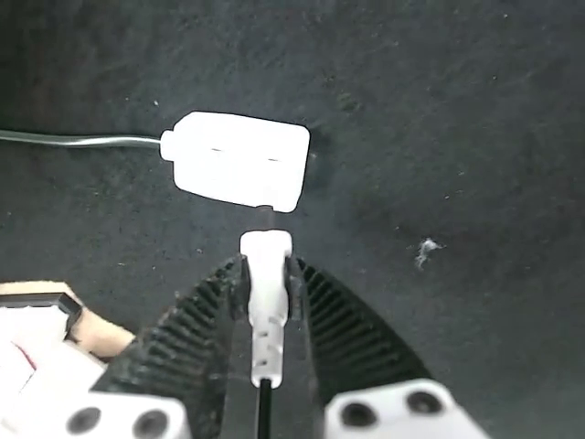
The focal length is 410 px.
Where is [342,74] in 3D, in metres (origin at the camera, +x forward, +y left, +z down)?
(0.155, -0.021, -0.052)

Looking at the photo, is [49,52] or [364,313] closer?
[364,313]

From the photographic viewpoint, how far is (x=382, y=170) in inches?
6.76

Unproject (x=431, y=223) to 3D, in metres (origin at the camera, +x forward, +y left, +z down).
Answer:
(0.182, -0.063, 0.004)

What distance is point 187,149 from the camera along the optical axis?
15.7 cm

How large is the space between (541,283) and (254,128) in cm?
14.9

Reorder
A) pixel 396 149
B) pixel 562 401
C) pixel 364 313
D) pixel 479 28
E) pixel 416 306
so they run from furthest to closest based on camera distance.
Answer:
pixel 562 401 → pixel 416 306 → pixel 396 149 → pixel 479 28 → pixel 364 313

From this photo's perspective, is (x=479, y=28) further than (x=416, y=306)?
No

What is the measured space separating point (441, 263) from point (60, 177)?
0.18m

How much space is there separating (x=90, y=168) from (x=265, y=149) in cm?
8.4

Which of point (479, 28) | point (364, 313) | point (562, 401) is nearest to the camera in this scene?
point (364, 313)

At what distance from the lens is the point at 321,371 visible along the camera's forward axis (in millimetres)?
86

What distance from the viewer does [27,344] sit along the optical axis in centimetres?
21.7

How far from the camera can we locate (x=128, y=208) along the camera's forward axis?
0.19 metres

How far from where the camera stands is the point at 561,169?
166 mm

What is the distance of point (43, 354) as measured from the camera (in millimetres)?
220

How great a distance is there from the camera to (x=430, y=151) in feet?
0.55

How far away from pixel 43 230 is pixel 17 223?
1.2 cm

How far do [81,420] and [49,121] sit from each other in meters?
0.14

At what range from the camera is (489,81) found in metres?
0.15

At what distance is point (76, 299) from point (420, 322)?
7.11 inches

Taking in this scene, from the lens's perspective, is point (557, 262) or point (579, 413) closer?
point (557, 262)

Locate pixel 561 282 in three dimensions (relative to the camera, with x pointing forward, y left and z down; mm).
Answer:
(191, -126, 31)
